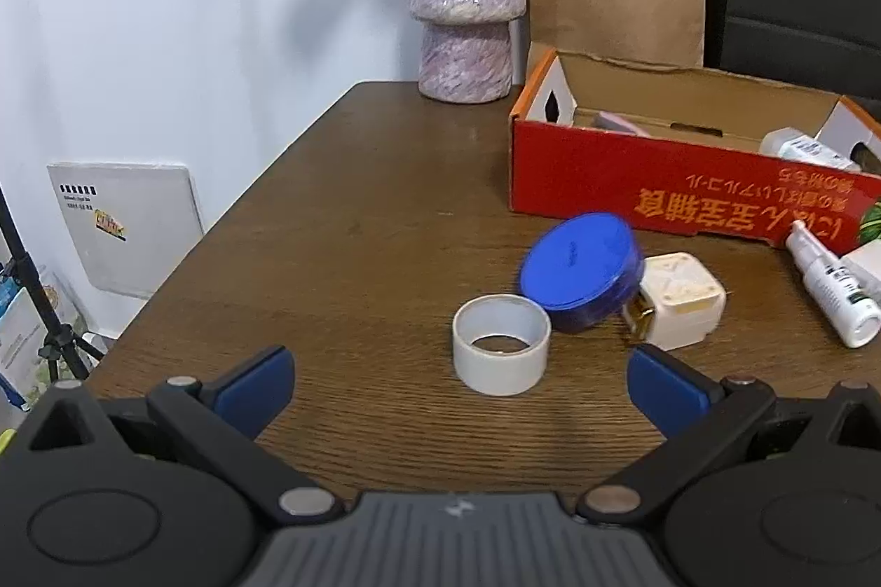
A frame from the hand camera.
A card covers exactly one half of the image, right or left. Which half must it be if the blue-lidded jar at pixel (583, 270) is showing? Left.
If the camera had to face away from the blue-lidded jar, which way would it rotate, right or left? Left.
